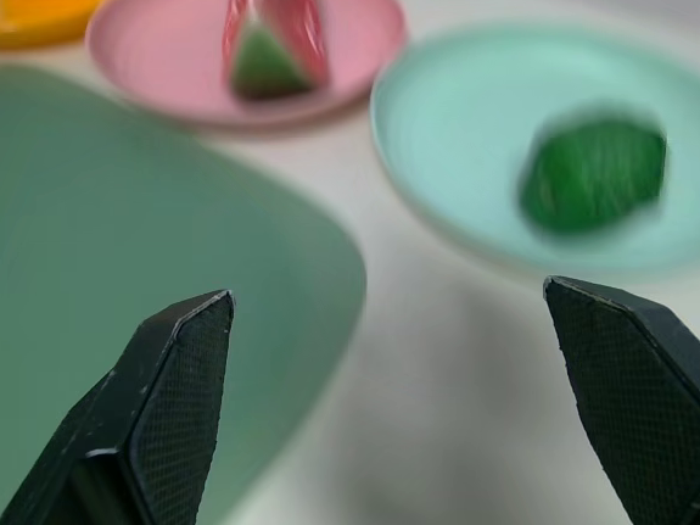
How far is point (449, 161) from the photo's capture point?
0.247 meters

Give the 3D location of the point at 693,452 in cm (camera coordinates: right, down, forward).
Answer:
(4.5, 2.5, 6.2)

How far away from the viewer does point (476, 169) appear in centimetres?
24.4

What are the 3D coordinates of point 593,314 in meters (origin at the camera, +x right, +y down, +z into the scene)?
(0.043, 0.009, 0.086)

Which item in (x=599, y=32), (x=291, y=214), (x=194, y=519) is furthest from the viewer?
(x=599, y=32)

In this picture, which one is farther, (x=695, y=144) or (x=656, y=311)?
(x=695, y=144)

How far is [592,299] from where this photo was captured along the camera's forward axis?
86 mm

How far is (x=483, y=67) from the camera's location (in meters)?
0.297

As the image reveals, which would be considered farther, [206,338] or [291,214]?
[291,214]

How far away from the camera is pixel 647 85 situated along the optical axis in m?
0.280

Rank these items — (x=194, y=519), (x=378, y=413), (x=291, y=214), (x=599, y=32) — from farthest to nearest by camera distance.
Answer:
1. (x=599, y=32)
2. (x=291, y=214)
3. (x=378, y=413)
4. (x=194, y=519)

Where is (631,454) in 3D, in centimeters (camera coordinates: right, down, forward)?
(4.4, 3.0, 7.4)

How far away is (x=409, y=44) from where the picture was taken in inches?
12.06

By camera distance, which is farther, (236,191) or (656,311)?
(236,191)

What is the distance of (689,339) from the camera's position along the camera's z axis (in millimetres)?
70

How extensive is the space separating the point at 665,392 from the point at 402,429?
0.368ft

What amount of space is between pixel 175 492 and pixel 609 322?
0.241 ft

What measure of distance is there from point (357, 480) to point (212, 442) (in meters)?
0.087

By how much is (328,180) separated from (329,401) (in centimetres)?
11.5

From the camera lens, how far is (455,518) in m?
0.148

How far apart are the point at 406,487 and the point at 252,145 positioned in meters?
0.186

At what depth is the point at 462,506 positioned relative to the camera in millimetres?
150

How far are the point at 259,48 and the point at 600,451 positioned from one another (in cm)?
24.9
